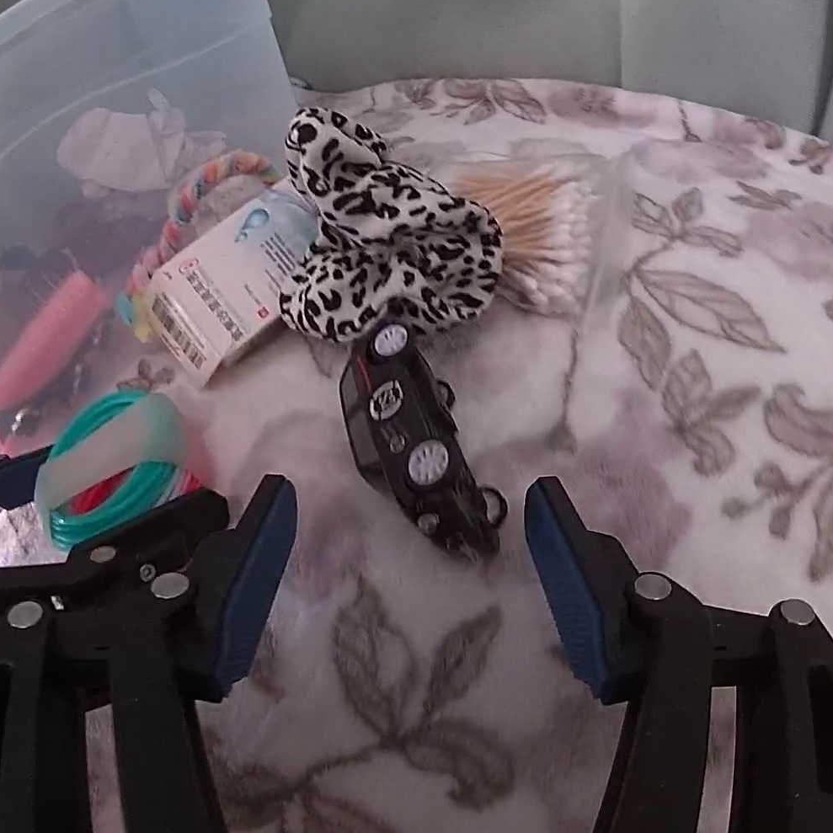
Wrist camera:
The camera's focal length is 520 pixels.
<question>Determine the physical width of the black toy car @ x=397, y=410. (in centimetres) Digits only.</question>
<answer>3</answer>
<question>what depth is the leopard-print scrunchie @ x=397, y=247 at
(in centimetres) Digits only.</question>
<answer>15</answer>
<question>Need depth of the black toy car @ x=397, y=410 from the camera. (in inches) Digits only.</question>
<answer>5</answer>
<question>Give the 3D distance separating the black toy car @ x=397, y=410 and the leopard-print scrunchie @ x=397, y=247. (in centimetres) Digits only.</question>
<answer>5</answer>
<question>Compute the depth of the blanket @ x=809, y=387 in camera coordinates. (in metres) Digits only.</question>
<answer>0.13</answer>
